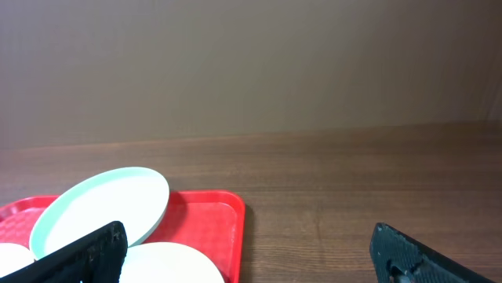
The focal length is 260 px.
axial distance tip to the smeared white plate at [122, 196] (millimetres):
266
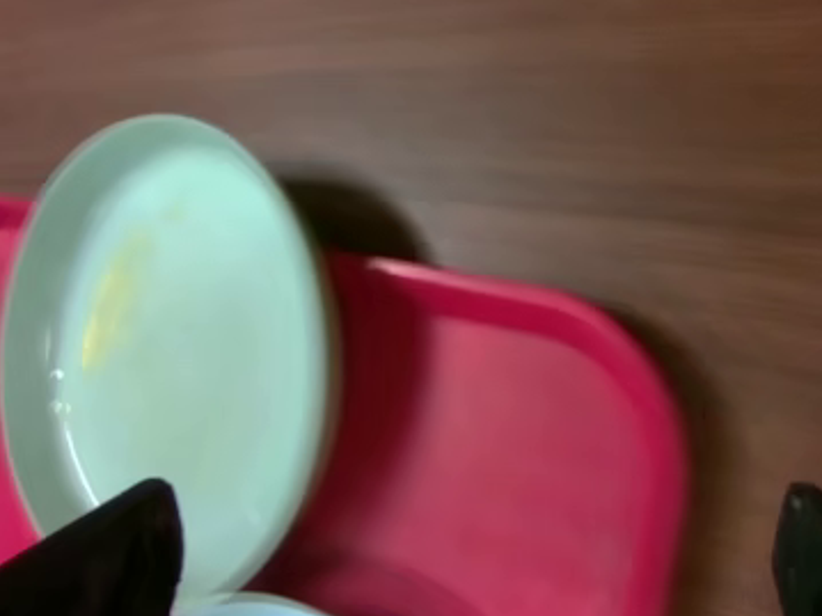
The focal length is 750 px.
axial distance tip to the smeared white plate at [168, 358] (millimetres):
182
